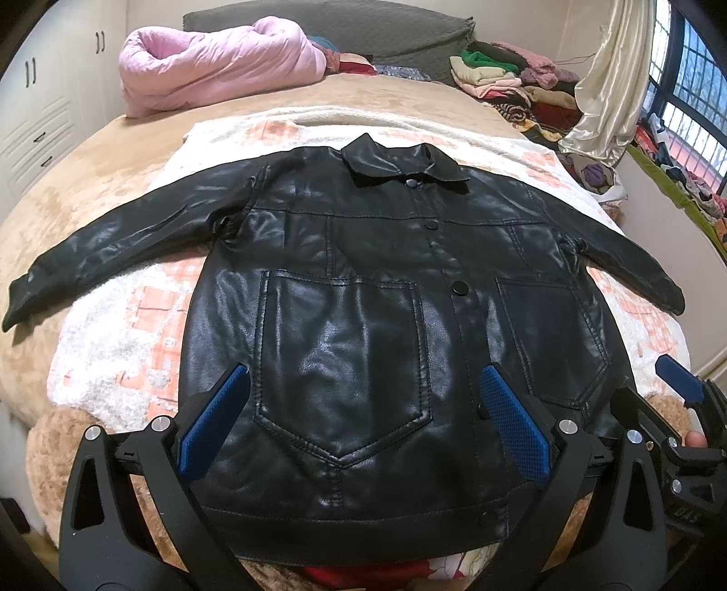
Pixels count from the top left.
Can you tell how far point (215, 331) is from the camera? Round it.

About 8in.

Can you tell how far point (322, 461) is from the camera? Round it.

About 6in.

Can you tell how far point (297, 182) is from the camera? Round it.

About 14in.

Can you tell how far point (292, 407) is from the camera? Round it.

About 7in.

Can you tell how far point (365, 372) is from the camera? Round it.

About 8in.

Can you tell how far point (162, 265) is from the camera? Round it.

About 9in.

